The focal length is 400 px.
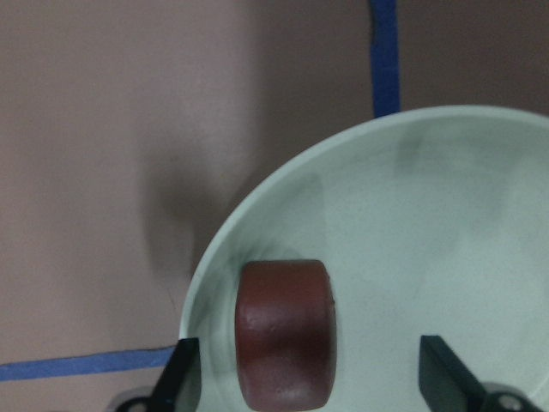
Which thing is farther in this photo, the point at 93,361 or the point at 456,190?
the point at 93,361

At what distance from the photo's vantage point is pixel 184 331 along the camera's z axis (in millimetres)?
150

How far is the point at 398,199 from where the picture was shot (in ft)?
0.52

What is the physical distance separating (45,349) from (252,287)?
11.5cm

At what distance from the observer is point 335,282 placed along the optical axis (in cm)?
17.1

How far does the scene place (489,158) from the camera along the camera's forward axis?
147 millimetres

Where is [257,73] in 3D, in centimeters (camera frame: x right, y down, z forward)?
(-0.8, -4.9, 14.7)

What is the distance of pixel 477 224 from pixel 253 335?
10.1 centimetres

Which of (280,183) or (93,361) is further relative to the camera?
(93,361)

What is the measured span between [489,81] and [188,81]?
0.11 metres

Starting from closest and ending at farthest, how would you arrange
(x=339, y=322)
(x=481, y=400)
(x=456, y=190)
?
1. (x=481, y=400)
2. (x=456, y=190)
3. (x=339, y=322)

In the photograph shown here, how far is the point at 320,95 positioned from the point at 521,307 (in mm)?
130

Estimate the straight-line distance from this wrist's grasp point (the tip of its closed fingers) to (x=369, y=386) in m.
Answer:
0.05

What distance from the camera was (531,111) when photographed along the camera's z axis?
0.15m

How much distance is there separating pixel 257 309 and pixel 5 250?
0.376 ft

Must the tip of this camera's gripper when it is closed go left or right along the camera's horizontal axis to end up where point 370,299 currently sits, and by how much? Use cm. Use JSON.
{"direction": "right", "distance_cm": 2.9}

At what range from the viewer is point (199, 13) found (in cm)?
14.0

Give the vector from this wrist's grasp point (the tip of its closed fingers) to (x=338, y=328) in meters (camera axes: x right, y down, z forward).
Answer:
(0.015, -0.003, 0.018)

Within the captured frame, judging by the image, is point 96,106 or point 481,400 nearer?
point 481,400

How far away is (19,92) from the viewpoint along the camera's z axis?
0.485ft

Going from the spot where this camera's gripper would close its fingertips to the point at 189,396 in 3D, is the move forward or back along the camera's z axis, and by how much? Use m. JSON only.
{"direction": "back", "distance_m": 0.038}

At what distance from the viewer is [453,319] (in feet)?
0.59

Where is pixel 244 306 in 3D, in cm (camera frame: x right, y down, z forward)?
(-1.2, 3.5, 13.8)

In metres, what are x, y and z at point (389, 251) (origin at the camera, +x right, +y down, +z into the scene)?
(0.047, 0.020, 0.167)

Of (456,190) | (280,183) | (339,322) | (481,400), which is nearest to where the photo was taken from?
(481,400)

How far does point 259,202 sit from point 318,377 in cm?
6.6

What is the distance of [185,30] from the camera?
0.14 m
